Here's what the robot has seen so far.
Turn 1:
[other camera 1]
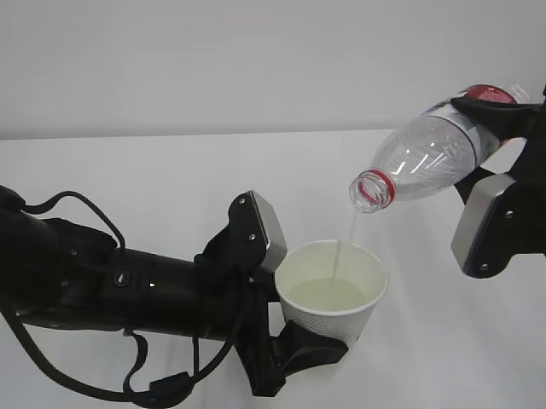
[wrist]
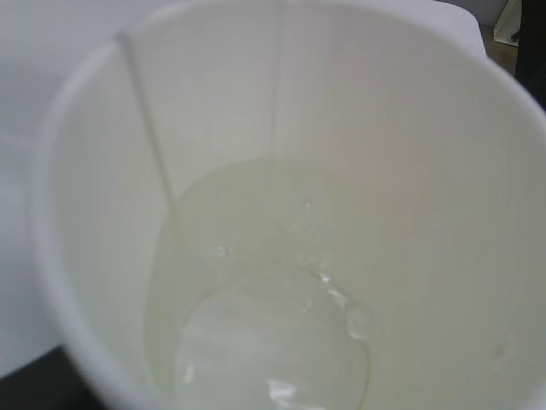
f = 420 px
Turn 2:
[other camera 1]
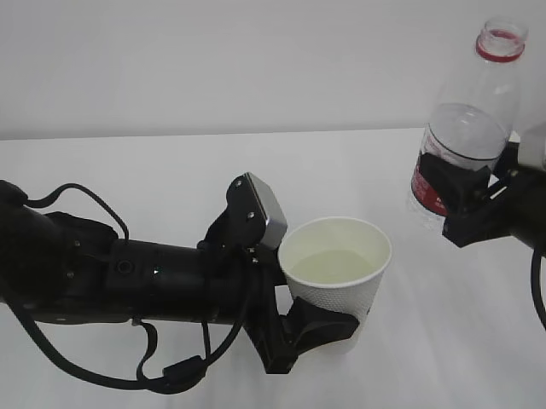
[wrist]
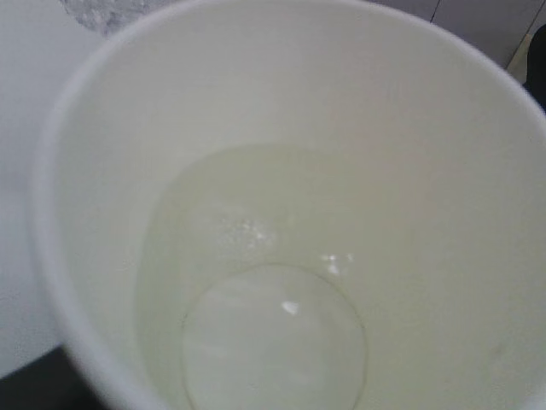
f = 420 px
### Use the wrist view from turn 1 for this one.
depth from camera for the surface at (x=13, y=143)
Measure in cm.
24.6 cm

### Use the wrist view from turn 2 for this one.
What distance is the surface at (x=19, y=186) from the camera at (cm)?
25.5 cm

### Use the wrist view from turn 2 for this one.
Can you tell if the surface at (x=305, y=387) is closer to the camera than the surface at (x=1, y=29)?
yes

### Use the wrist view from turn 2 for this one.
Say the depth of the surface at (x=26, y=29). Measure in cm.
37.1 cm

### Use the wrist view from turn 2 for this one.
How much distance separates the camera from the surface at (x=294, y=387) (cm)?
19.3 cm

